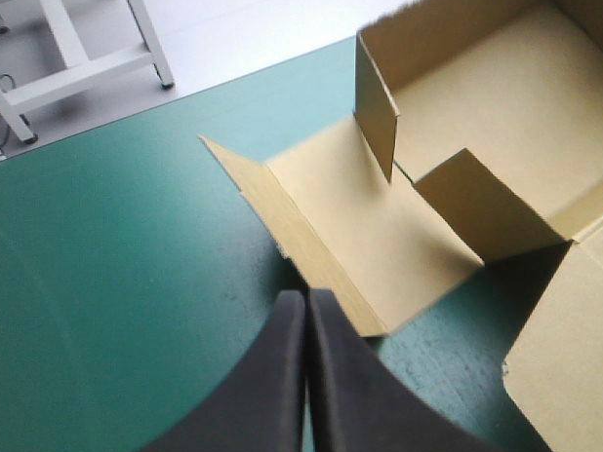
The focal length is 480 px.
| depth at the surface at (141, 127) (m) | 0.569 |
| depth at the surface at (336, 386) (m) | 0.077 |
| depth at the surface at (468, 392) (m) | 0.351 |
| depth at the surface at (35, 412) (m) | 0.371 |
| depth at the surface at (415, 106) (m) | 0.489 |
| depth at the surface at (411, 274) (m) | 0.413 |
